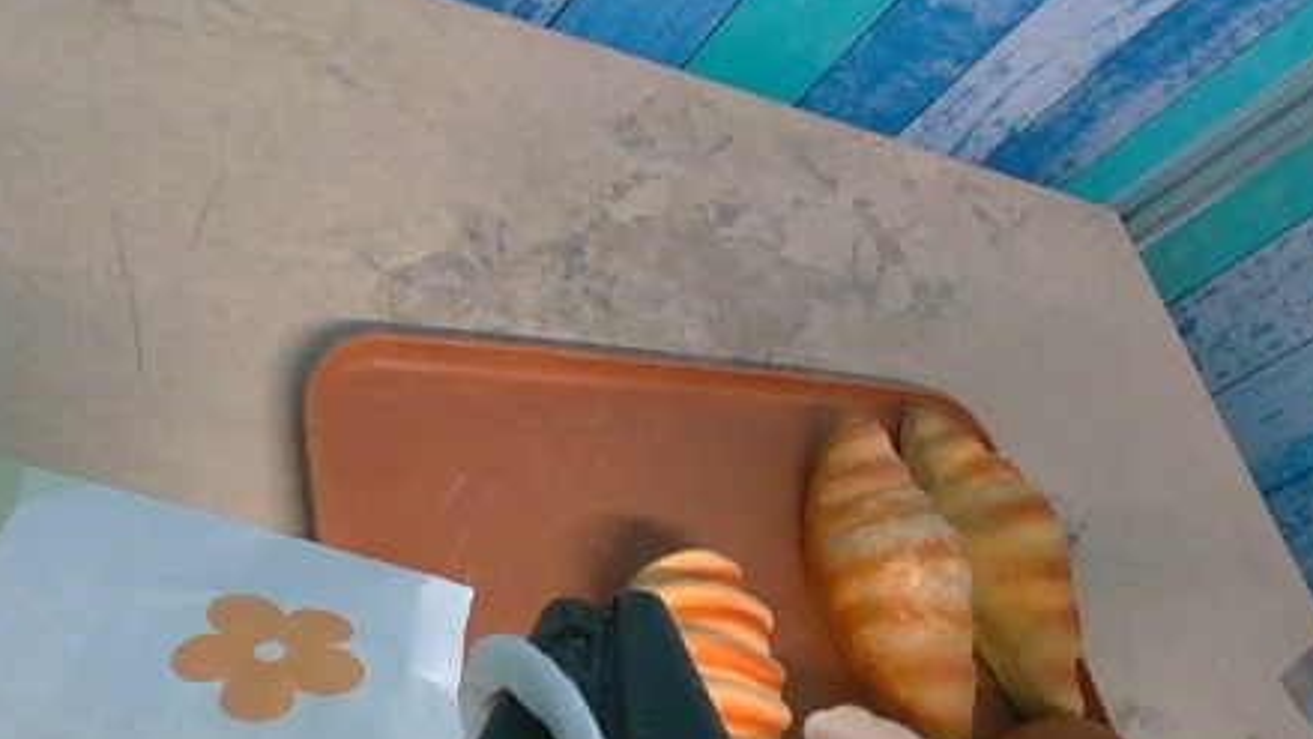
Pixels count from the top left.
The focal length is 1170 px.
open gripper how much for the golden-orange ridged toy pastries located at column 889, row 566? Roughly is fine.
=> The estimated width of the golden-orange ridged toy pastries located at column 889, row 566 is 62 millimeters.
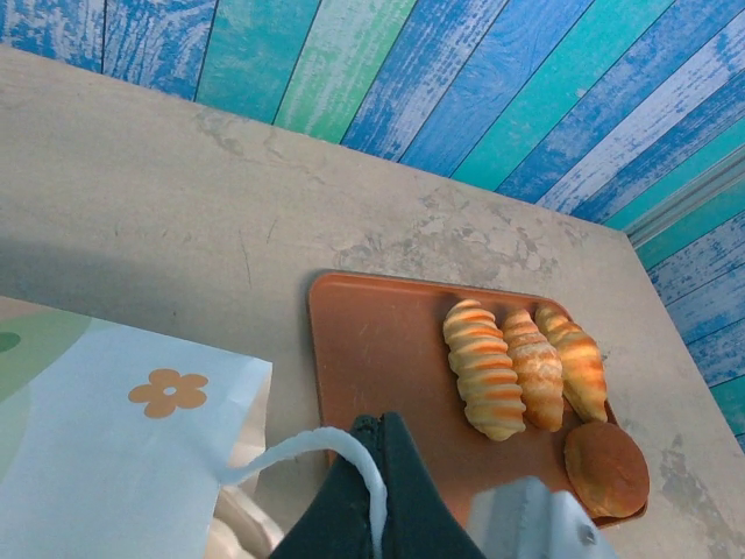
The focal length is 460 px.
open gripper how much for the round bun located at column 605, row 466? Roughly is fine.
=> The estimated width of the round bun located at column 605, row 466 is 84 millimeters.
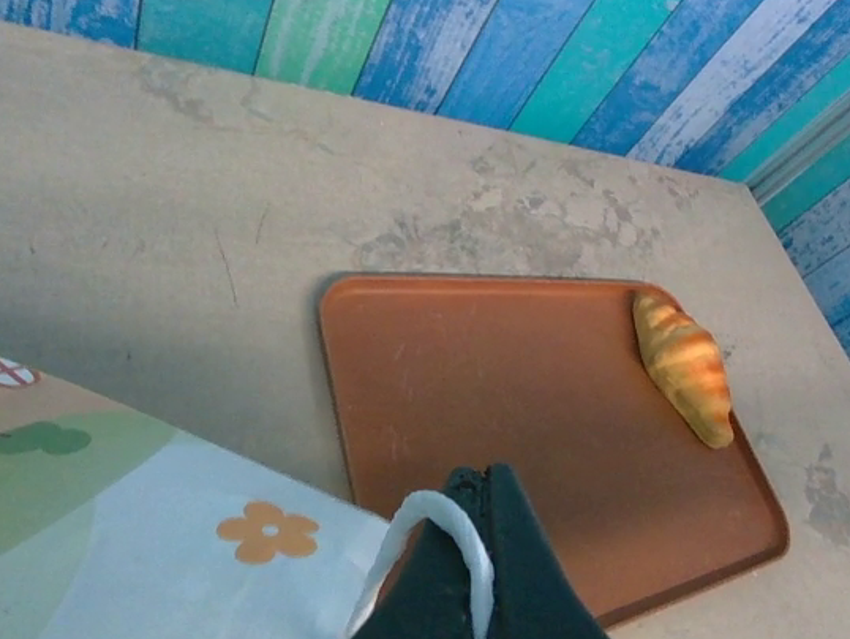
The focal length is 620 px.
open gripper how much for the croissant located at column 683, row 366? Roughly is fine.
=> The estimated width of the croissant located at column 683, row 366 is 67 millimeters.
